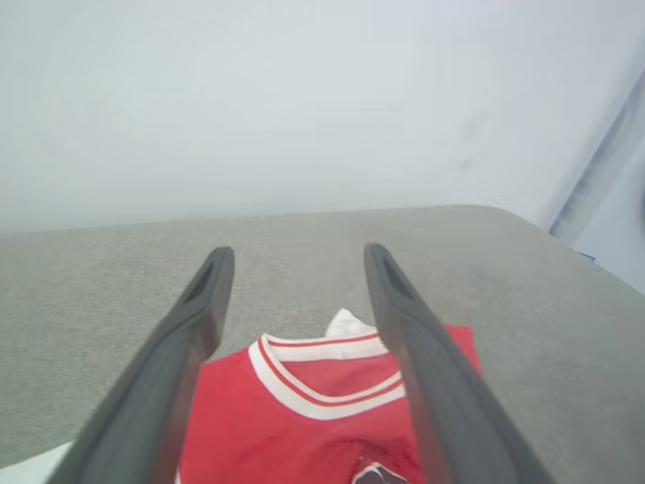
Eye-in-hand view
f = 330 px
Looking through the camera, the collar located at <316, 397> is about 0.237 m away.
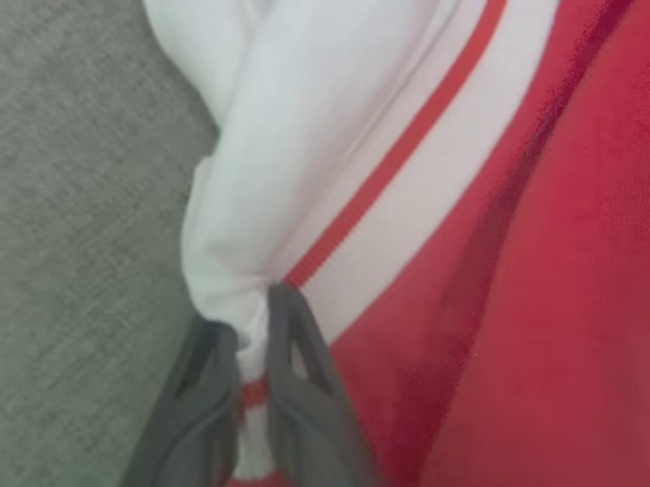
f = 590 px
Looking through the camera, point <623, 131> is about 0.100 m away.
